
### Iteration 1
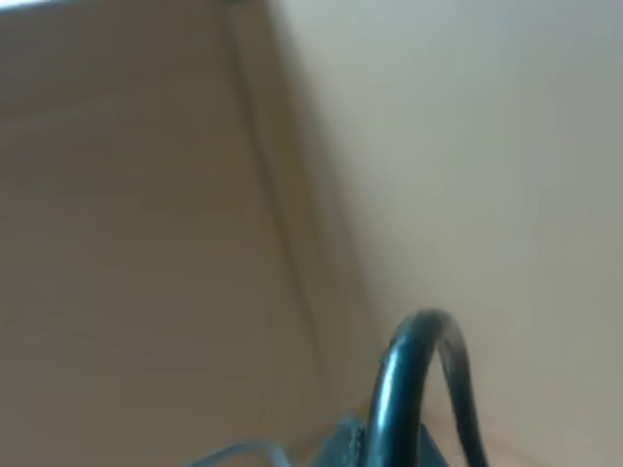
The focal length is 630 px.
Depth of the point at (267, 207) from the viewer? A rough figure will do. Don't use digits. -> one hundred one centimetres
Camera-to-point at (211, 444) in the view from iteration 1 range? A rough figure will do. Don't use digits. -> ninety-eight centimetres

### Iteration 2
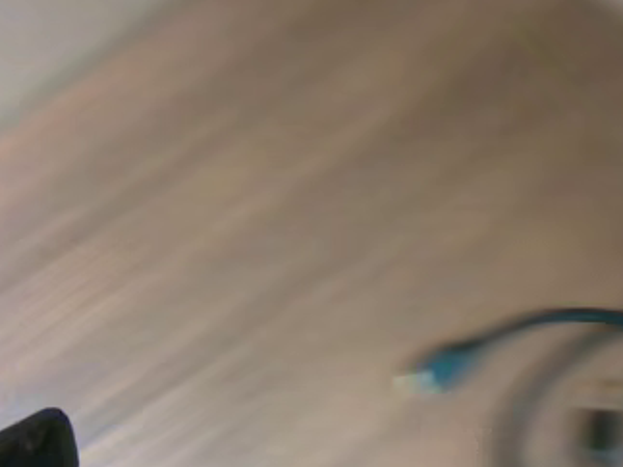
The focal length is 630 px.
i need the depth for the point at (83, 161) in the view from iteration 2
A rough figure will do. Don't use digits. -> forty-two centimetres
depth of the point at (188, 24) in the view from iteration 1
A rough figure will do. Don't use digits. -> ninety-six centimetres

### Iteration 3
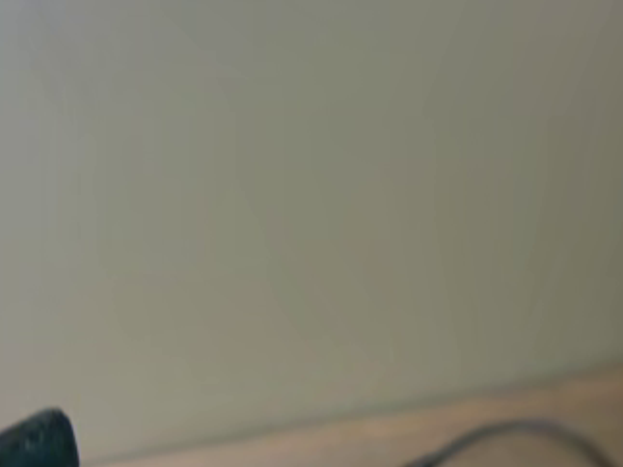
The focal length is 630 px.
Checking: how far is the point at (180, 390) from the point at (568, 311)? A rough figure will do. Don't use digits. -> thirty-six centimetres
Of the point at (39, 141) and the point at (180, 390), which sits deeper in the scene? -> the point at (180, 390)
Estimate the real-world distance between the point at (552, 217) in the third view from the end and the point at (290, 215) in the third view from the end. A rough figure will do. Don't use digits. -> forty-eight centimetres
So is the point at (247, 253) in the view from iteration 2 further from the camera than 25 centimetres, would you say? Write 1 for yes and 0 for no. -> 1
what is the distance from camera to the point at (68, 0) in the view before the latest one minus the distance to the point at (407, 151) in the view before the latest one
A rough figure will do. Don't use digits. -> nine centimetres
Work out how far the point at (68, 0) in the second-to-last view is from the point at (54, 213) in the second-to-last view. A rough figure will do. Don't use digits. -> fifteen centimetres
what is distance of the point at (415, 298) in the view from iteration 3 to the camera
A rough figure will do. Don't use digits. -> fifty-two centimetres
